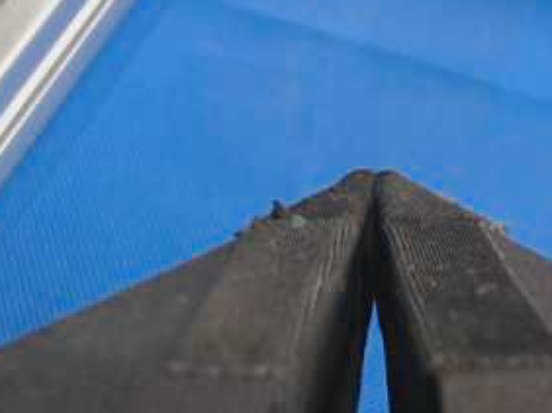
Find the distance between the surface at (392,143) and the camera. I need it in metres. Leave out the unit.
0.286
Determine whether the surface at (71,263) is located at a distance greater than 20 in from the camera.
no
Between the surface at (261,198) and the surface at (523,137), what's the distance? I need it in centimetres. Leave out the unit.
6.3
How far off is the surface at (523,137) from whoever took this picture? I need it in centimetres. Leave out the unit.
28.6
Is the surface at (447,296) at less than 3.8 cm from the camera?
no
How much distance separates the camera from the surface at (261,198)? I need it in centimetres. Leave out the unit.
27.6
